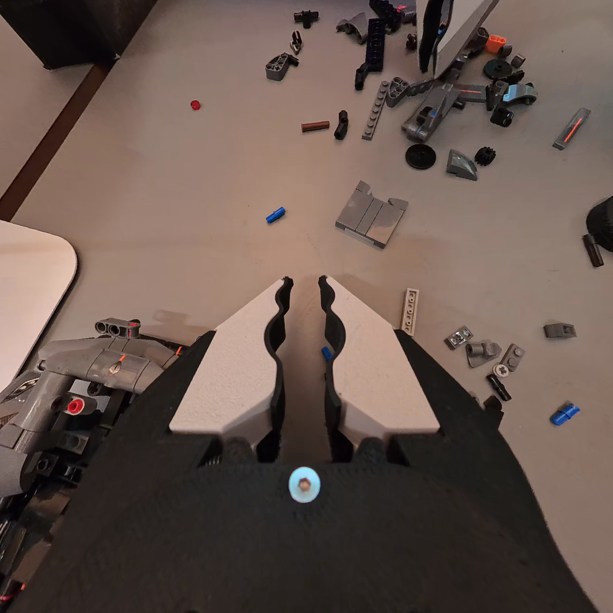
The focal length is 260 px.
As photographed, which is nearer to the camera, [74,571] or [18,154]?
[74,571]

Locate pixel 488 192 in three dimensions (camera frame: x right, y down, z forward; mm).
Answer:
(141, -88, 198)

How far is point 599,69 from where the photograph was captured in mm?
229

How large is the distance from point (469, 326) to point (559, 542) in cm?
12.1

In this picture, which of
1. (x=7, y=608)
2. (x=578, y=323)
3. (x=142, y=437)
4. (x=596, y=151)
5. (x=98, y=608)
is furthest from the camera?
(x=596, y=151)

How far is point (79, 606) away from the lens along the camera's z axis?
0.120 feet

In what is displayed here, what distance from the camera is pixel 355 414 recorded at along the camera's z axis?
2.61 inches

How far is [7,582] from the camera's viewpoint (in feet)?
0.34

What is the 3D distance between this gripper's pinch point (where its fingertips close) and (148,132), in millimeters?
205

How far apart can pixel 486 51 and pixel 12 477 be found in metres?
0.44

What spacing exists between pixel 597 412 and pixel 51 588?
244 mm

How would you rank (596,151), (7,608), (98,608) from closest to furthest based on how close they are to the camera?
(98,608) < (7,608) < (596,151)

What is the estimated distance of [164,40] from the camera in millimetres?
255

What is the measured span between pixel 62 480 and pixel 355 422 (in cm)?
14.2

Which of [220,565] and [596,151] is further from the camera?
[596,151]

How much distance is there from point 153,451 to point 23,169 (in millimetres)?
296

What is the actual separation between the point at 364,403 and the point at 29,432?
0.14 meters

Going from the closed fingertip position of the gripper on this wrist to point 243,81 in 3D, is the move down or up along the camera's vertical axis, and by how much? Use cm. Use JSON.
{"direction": "up", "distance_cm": 19.2}

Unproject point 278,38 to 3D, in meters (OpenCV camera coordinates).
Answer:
(-0.028, -0.262, 0.251)

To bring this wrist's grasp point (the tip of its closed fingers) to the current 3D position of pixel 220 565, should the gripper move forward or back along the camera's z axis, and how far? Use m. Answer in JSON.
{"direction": "back", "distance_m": 0.112}

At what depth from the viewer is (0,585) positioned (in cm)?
10.6

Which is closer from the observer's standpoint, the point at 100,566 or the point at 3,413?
the point at 100,566

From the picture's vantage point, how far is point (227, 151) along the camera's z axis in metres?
0.22

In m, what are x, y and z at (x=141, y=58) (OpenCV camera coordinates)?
(-0.159, -0.239, 0.248)

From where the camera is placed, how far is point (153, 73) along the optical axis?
243mm

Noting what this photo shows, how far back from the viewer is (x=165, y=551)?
41mm

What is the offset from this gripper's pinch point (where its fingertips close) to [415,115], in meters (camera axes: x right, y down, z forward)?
(0.091, -0.144, 0.062)
